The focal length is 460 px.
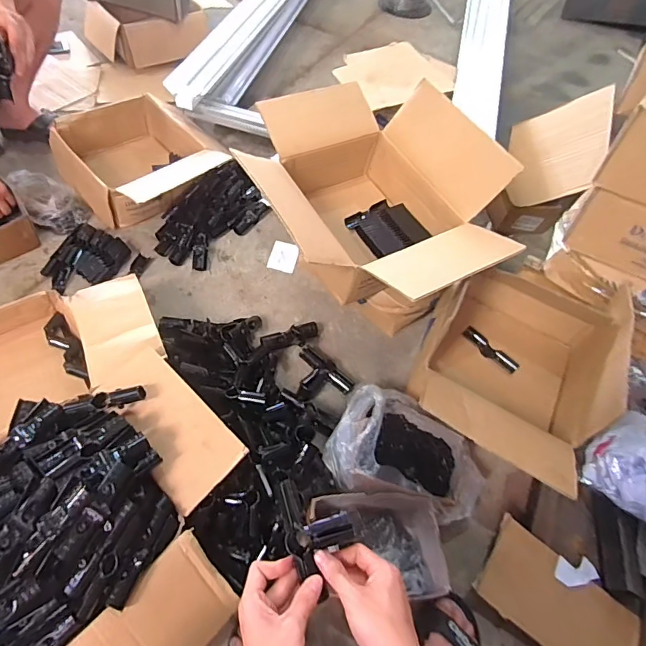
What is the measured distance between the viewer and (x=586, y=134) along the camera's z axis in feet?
4.03

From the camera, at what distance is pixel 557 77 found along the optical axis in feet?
5.99

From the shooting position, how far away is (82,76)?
1.44 metres

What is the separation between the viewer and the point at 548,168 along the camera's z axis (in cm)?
127.1

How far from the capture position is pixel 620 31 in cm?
219.5

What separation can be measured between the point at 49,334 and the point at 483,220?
1144 mm

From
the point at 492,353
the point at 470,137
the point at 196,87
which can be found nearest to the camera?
the point at 470,137

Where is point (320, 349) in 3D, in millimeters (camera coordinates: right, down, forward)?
(-15, 56, 1032)

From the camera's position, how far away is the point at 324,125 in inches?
39.50

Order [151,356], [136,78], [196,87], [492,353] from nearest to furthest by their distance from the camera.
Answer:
[151,356] < [492,353] < [196,87] < [136,78]

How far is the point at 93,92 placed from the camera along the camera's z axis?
1423 mm

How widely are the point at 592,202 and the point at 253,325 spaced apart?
67.2cm

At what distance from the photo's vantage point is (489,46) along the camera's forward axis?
1578 mm

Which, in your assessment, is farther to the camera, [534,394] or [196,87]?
[196,87]

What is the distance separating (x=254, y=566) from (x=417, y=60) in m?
1.52

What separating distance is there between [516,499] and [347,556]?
512 mm

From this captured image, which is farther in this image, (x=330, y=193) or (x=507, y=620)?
(x=330, y=193)

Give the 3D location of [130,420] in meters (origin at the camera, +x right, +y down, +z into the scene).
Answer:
(-0.315, 0.155, 0.712)

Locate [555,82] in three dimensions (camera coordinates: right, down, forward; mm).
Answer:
(853, -907, 1833)

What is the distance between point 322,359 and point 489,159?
0.51 metres

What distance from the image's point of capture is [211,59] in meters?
1.25

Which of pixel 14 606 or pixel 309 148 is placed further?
pixel 309 148

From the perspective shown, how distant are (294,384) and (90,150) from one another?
0.90m
